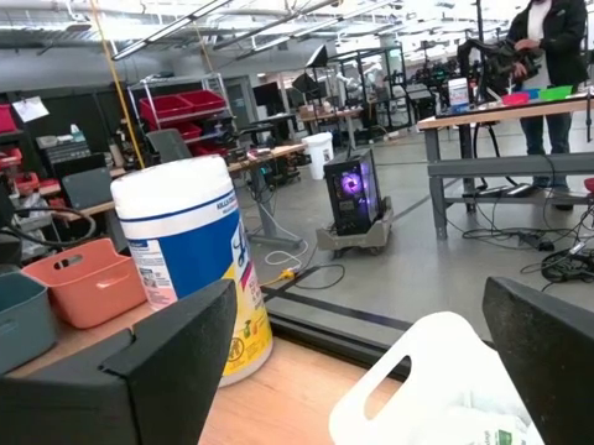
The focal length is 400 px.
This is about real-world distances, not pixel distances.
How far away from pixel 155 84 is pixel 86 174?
6.006 feet

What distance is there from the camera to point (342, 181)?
234.6cm

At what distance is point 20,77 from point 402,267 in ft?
11.514

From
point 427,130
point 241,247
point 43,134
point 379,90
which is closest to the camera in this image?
point 241,247

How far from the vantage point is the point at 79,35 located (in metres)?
3.421

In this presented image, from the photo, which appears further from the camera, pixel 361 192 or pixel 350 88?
pixel 350 88

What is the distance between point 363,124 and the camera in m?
4.414

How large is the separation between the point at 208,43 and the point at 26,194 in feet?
9.942

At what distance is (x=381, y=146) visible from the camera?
4.522m

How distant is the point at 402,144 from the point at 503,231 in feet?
8.250

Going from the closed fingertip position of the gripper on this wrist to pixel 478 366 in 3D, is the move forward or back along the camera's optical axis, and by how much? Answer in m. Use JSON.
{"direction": "forward", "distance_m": 0.183}

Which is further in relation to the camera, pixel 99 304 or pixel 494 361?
pixel 99 304

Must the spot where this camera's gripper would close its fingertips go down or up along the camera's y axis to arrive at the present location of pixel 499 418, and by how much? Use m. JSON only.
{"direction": "down", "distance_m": 0.125}

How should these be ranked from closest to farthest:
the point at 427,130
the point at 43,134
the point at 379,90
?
the point at 427,130
the point at 43,134
the point at 379,90

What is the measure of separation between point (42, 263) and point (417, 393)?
0.677 metres

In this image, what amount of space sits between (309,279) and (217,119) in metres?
1.811

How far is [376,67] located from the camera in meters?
4.281

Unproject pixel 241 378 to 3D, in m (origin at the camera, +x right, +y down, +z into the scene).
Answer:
(-0.055, 0.159, 0.409)

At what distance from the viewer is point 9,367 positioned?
0.519 metres

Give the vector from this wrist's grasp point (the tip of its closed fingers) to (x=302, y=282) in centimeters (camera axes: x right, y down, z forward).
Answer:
(1.6, 30.7, 207.9)

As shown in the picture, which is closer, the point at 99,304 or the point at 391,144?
the point at 99,304

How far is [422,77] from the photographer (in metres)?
3.942

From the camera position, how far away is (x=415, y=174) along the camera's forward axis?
11.555ft

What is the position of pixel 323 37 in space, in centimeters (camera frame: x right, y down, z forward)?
(30.2, -207.3, 446.8)

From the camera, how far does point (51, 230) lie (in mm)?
1904

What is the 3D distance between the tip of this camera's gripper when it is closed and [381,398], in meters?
0.268

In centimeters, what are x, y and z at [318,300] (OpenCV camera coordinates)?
(10.9, 38.6, 197.1)
